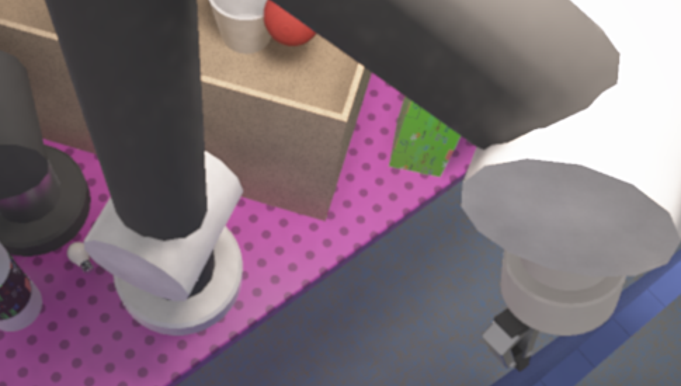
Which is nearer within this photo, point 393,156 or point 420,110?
point 420,110

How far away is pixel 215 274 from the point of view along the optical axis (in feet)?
2.59

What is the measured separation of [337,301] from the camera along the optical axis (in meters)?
1.49

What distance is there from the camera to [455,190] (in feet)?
5.35

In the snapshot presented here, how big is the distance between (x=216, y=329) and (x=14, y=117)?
1.001ft

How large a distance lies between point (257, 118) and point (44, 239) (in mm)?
283

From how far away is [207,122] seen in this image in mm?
741

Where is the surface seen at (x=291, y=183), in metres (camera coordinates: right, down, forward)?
(-0.054, -0.010, 0.807)

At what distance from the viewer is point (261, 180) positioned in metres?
0.82

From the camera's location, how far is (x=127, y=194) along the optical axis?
547mm

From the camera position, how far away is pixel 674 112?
35.8 cm

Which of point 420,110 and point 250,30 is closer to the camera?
point 420,110

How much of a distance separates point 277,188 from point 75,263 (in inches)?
9.57

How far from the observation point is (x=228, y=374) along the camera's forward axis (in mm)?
1400

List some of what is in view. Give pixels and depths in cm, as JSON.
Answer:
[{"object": "cup", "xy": [237, 4], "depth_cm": 96.9}]

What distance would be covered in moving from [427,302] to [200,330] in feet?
2.61

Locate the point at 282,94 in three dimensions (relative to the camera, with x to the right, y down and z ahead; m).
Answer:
(-0.073, -0.123, 0.938)
